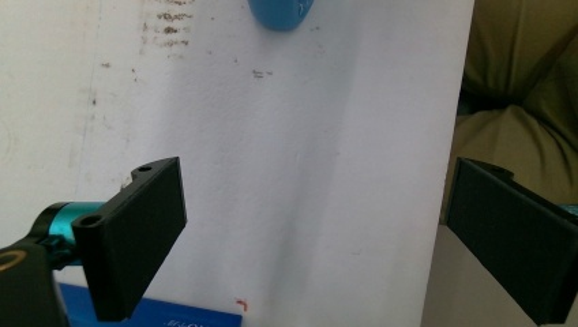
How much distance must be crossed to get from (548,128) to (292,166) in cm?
33.7

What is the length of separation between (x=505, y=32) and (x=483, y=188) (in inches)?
15.22

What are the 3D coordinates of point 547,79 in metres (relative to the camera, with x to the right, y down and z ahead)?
(0.318, -0.102, 0.359)

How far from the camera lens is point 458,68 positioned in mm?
234

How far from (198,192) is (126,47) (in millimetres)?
134

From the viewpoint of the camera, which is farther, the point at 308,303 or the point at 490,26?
the point at 490,26

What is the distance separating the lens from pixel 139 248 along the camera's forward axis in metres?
0.072

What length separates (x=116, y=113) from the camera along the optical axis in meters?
0.241

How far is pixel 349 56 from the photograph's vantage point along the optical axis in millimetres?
236

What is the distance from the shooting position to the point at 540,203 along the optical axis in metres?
0.068

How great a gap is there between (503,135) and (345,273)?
281 millimetres

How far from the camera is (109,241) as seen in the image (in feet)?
0.198

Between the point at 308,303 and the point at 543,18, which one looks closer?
the point at 308,303

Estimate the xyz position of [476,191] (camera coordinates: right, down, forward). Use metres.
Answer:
(0.056, 0.009, 0.087)

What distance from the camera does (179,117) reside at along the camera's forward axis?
0.786 feet

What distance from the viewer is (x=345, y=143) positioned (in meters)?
0.236

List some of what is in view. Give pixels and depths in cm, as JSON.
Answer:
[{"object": "bottle", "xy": [280, 14], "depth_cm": 21.0}]

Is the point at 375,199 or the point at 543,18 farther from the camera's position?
the point at 543,18
